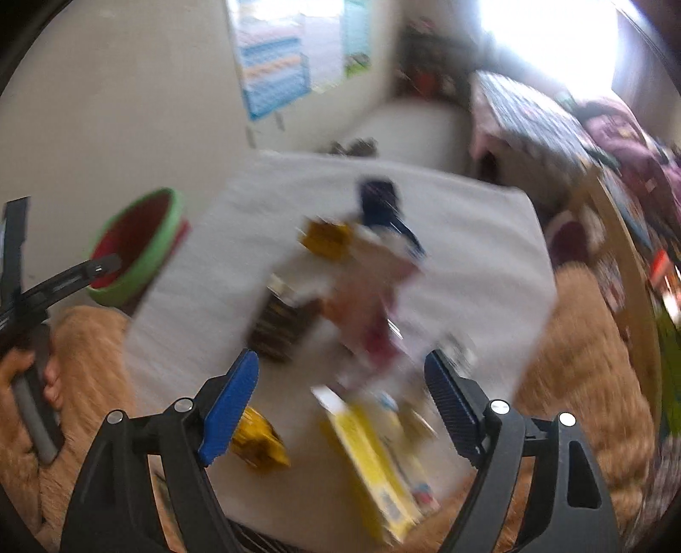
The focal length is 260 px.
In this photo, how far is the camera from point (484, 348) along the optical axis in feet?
0.77

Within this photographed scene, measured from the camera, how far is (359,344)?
22.6 centimetres

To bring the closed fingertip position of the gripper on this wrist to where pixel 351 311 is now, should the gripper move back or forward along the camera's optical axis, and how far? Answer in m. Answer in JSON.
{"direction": "forward", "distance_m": 0.098}

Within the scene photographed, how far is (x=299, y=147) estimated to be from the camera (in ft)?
3.40

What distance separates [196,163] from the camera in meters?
0.60

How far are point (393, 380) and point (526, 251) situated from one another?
0.27 metres

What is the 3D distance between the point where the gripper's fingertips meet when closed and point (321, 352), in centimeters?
11.9

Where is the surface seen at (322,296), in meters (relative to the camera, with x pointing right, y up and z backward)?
(-0.018, -0.009, -0.276)

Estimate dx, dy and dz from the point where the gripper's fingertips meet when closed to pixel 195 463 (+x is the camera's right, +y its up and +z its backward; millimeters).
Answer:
(-38, -8, 81)

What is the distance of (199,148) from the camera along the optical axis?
1.938 feet

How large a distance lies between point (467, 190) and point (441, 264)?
180 mm

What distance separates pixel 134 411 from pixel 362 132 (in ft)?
5.54

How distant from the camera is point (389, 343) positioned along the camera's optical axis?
20.1 centimetres

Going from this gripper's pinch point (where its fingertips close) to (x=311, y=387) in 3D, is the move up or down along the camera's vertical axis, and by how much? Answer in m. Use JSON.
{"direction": "down", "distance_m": 0.055}

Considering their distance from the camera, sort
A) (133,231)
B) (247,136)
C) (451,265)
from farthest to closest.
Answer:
(247,136)
(133,231)
(451,265)

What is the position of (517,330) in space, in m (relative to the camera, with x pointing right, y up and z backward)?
(0.200, -0.048, -0.243)

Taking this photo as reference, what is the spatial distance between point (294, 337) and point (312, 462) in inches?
4.54

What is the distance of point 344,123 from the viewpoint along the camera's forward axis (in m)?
1.32

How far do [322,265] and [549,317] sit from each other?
0.29 metres

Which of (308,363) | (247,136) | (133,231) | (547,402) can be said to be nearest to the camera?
(547,402)

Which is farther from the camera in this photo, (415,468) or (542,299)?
(542,299)

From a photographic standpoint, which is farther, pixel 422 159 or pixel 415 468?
pixel 422 159

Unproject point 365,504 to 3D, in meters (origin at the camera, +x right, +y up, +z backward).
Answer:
(0.020, -0.170, -0.153)

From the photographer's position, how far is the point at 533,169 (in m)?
0.47

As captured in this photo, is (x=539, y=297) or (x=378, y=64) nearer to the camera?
(x=539, y=297)

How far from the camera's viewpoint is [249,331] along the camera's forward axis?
0.780 ft

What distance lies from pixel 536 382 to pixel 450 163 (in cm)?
134.5
